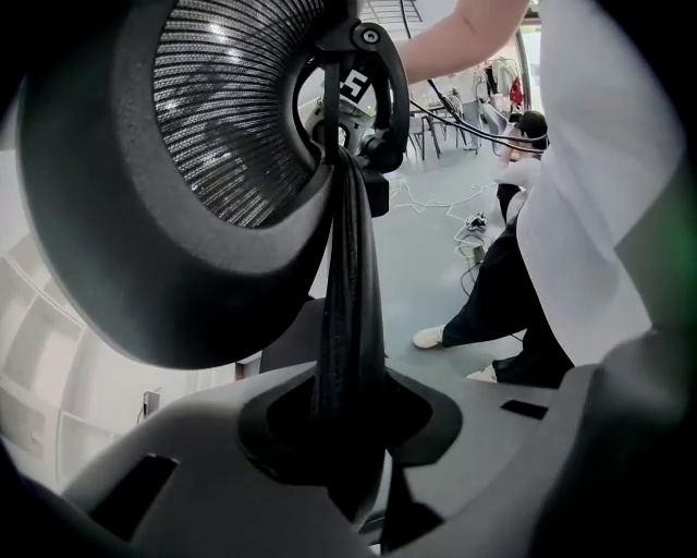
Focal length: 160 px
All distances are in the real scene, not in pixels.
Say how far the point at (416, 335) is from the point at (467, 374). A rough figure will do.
approximately 0.3 m
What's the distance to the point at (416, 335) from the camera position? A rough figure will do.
approximately 0.9 m
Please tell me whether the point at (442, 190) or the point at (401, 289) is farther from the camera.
the point at (442, 190)
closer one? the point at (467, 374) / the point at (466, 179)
the point at (467, 374)
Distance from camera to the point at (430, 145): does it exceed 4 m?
no
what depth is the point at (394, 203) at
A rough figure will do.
approximately 1.6 m
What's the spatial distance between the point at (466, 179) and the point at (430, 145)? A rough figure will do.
approximately 1.0 m
